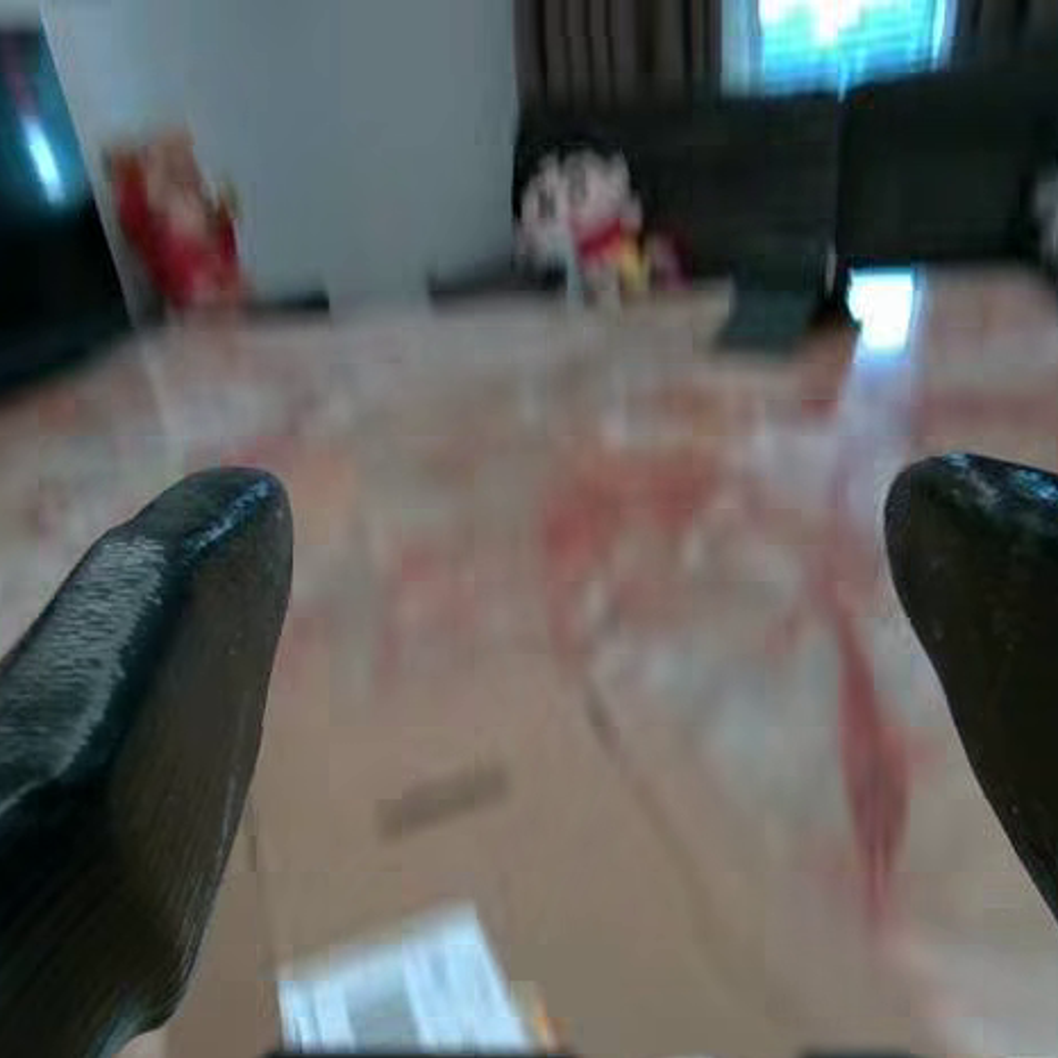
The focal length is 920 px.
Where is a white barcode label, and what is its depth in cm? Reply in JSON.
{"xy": [425, 988], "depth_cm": 20.6}
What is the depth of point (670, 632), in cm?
34.1
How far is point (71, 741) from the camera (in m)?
0.057
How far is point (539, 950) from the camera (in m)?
0.211
